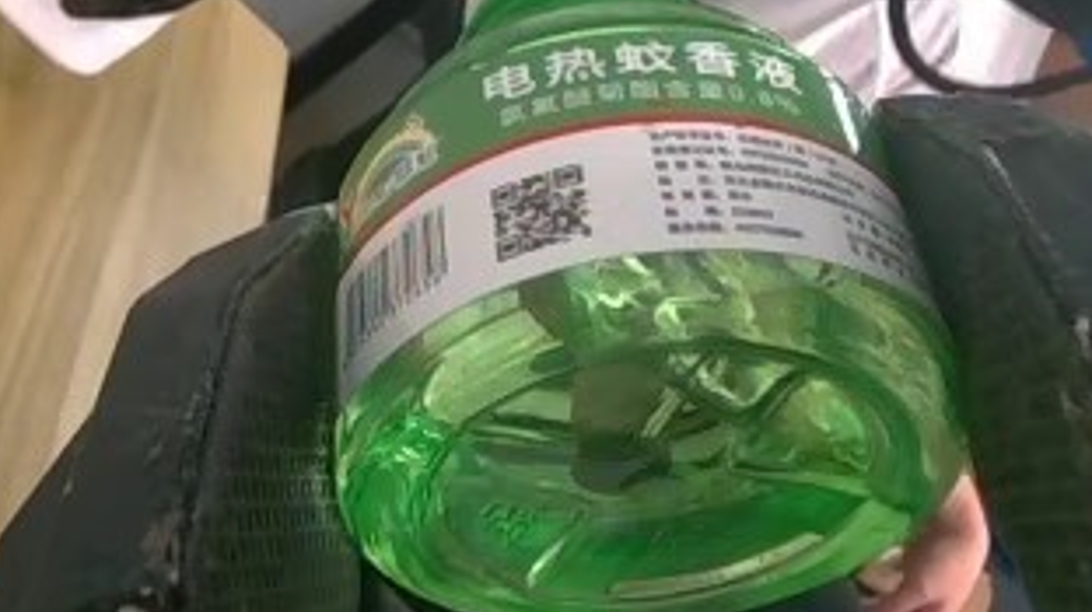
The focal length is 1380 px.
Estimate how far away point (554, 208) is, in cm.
8.4
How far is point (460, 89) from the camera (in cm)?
9.6
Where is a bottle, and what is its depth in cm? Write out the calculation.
Position in the image: (659, 403)
Endpoints: (344, 279), (922, 279)
Size in the image = 922 - 344 = 578 px
Real size ≈ 3.7 cm
Depth = focal length · real size / size in the image = 1380 · 3.7 / 578 = 8.8 cm
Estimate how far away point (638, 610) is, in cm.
10.6
